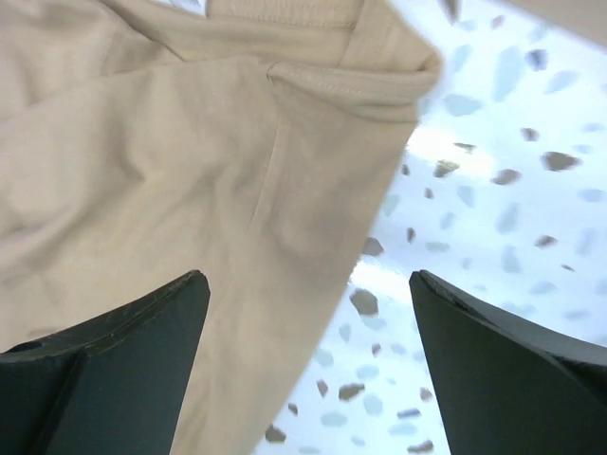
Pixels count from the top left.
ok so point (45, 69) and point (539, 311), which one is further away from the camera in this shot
point (539, 311)
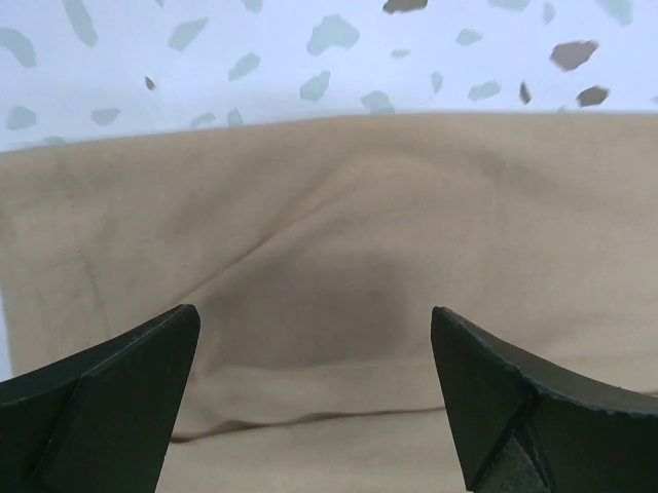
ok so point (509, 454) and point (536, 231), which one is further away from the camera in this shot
point (536, 231)
